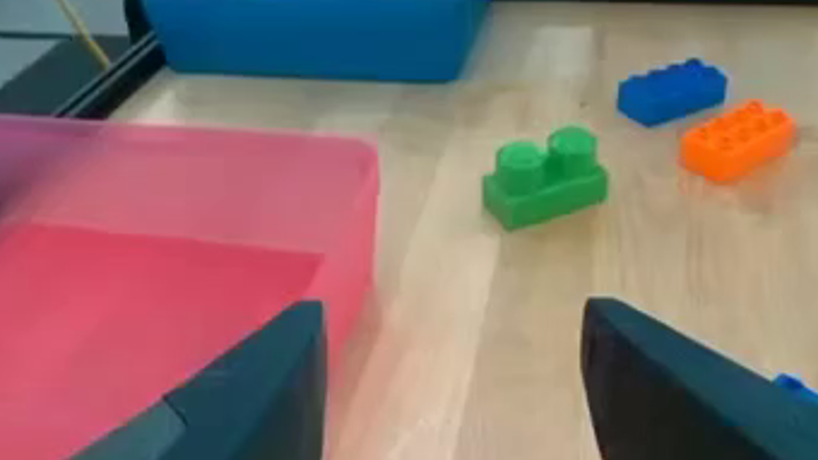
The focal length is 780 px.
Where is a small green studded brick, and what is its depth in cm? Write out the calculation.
Location: (547, 184)
Edge pixels: (484, 194), (597, 162)
Apparent size = √((597 − 484)² + (194 − 162)²) = 117 px
Real size ≈ 6.4 cm
Depth = focal length × real size ÷ apparent size = 780 × 6.4 ÷ 117 = 42.7 cm
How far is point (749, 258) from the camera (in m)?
0.39
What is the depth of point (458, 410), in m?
0.33
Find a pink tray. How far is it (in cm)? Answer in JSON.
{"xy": [49, 263], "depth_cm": 43.2}
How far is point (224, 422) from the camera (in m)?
0.07
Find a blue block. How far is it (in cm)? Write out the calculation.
Location: (674, 92)
Edge pixels: (619, 108), (725, 77)
Apparent size = √((725 − 619)² + (108 − 77)²) = 110 px
Real size ≈ 7.2 cm
Depth = focal length × real size ÷ apparent size = 780 × 7.2 ÷ 110 = 51.1 cm
